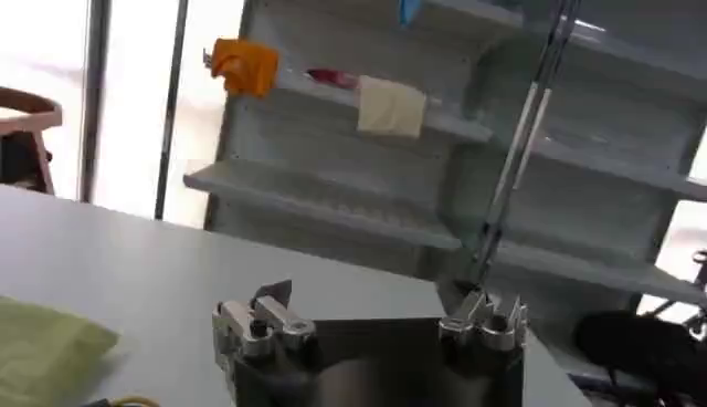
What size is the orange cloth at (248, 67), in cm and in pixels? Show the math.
Real size ≈ 18.8 cm
Endpoints: (212, 63), (276, 71)
Size in the image = √((276 - 212)² + (71 - 63)²) = 64 px
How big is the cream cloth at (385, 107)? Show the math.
Real size ≈ 19.6 cm
Endpoints: (359, 102), (423, 115)
Size in the image = √((423 - 359)² + (115 - 102)²) = 65 px
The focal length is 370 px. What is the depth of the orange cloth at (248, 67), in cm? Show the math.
Depth = focal length · real size / size in the image = 370 · 18.8 / 64 = 108.7 cm
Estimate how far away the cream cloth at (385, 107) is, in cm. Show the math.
Depth = focal length · real size / size in the image = 370 · 19.6 / 65 = 111.6 cm
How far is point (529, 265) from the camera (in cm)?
122.5
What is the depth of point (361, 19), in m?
1.397
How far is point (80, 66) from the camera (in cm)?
165.7
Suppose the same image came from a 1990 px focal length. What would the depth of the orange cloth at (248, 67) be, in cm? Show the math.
Depth = focal length · real size / size in the image = 1990 · 18.8 / 64 = 584.6 cm
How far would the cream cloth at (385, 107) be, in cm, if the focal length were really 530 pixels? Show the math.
Depth = focal length · real size / size in the image = 530 · 19.6 / 65 = 159.8 cm
